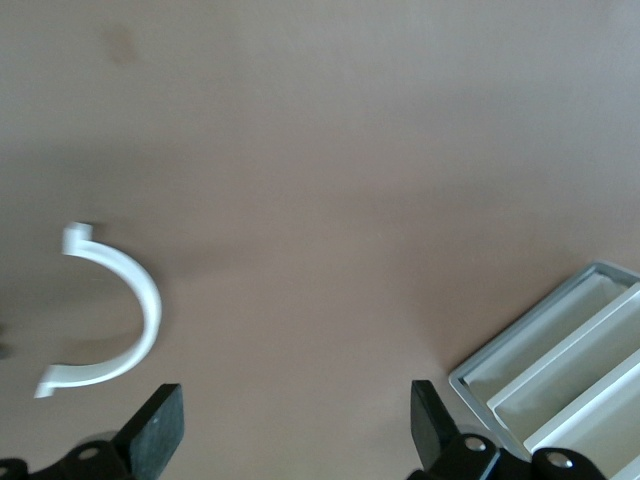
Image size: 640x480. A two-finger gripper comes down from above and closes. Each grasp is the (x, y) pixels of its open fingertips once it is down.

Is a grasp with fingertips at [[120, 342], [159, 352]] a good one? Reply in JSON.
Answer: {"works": true}

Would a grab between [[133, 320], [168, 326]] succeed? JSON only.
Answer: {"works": true}

